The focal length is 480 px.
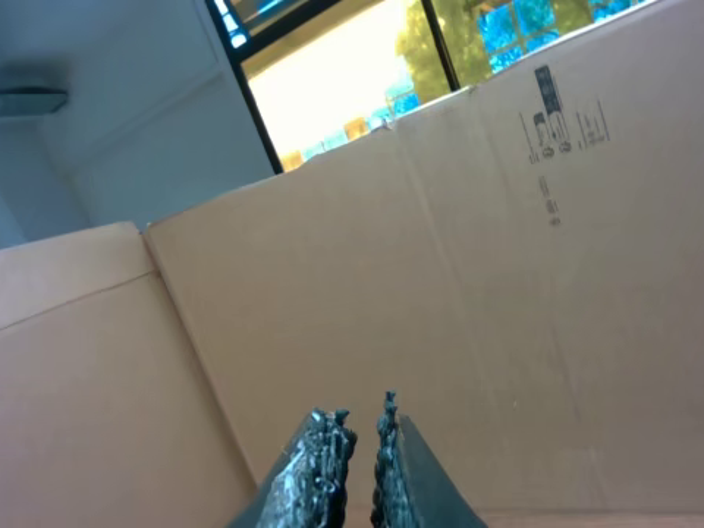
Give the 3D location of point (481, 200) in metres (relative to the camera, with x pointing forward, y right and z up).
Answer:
(0.745, 0.205, 0.101)

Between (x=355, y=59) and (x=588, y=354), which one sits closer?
(x=588, y=354)

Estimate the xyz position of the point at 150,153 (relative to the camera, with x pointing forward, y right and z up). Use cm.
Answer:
(327.3, -137.2, 75.6)

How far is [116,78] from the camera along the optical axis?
3194 mm

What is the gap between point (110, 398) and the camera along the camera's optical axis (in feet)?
3.443

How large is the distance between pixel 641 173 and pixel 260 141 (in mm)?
2490

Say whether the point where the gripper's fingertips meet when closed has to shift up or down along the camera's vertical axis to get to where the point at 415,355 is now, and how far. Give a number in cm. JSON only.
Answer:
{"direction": "down", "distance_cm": 13.8}

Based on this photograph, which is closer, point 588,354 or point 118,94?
point 588,354

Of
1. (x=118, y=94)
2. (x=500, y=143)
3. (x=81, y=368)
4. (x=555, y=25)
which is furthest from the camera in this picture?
(x=118, y=94)

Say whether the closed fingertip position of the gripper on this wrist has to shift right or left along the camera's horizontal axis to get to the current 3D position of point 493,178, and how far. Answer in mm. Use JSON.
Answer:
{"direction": "right", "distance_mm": 216}

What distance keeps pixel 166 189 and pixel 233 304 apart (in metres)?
2.525

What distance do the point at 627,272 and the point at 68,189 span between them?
161.90 inches

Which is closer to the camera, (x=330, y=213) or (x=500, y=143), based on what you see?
(x=500, y=143)

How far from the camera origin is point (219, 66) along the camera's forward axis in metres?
2.810

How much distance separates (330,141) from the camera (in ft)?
9.189

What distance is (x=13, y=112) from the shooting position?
11.053ft

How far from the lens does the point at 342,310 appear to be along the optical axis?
94.2 centimetres

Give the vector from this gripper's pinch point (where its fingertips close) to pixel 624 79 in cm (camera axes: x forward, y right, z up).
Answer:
(51.2, 35.4, 27.6)

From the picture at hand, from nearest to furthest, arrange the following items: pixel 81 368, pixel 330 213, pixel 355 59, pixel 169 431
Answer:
pixel 330 213, pixel 81 368, pixel 169 431, pixel 355 59

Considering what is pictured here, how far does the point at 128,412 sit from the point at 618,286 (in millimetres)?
1019

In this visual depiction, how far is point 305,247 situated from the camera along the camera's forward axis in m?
0.935

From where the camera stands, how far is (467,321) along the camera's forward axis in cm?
82.4

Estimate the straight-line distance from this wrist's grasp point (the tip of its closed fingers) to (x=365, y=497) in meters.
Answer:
1.112

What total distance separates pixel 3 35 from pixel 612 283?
14.249 ft

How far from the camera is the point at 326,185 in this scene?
87.1 cm

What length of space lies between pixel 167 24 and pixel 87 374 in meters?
2.562

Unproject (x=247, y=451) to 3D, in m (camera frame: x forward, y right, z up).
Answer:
(1.224, -0.267, -0.478)
